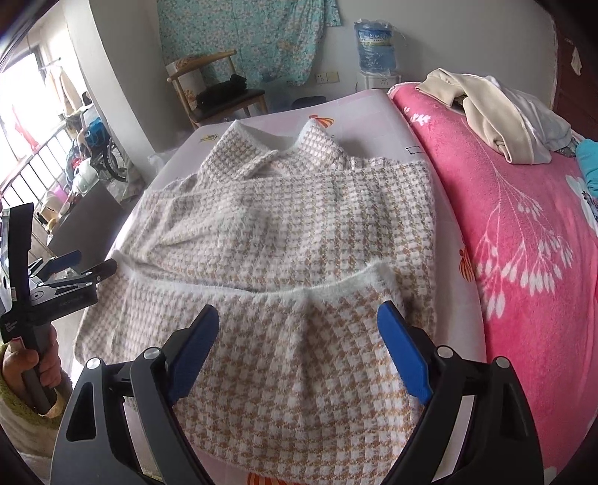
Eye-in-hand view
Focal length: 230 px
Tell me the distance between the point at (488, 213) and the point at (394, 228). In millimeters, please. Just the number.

132

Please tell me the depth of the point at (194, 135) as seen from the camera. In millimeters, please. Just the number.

578

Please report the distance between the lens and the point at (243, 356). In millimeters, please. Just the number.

171

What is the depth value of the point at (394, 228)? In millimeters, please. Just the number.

220

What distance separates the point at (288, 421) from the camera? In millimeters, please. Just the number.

143

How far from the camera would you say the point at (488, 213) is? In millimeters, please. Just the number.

202

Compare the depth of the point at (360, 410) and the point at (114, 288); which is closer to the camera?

point at (360, 410)

